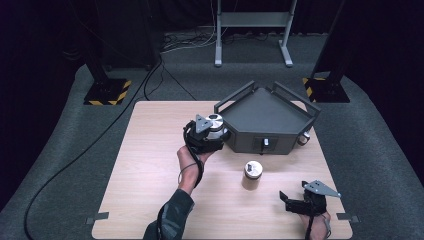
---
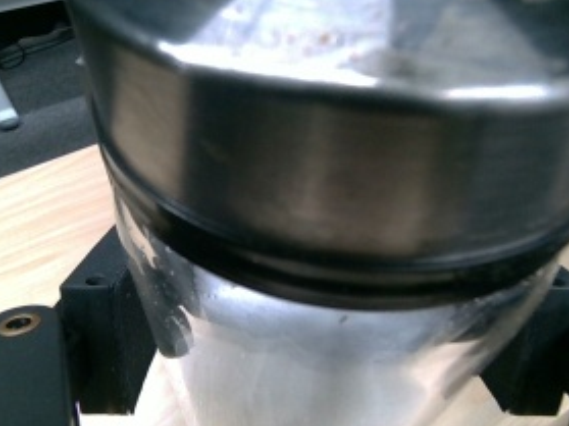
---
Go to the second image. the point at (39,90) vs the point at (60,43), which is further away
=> the point at (60,43)
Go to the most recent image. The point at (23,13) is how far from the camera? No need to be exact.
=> 6 feet
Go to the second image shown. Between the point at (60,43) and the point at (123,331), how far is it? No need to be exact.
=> 7 feet
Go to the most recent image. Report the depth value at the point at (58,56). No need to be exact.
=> 6 feet
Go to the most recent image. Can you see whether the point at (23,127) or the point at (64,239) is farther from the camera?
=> the point at (23,127)
